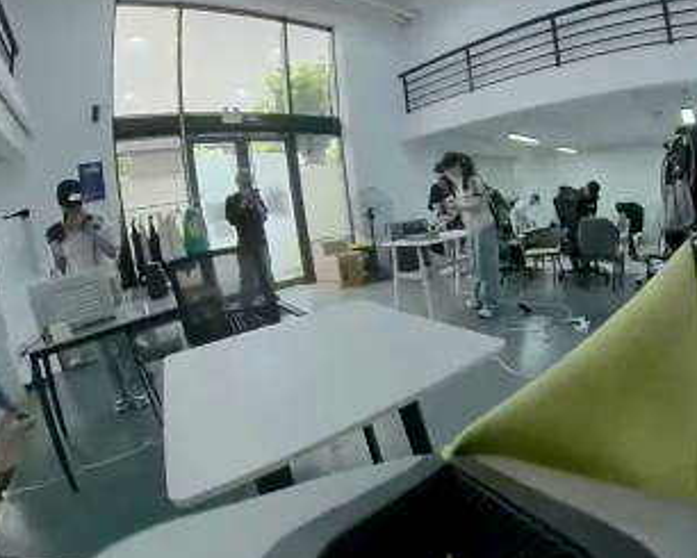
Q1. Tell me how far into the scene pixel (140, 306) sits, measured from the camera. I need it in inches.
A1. 79.8 inches

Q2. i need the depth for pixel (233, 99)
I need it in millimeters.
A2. 4731 millimeters

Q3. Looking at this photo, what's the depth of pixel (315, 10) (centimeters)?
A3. 496.3 centimeters

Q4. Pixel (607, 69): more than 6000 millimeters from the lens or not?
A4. no

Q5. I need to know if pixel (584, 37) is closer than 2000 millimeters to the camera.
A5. no

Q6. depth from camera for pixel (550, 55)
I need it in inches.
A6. 144.0 inches

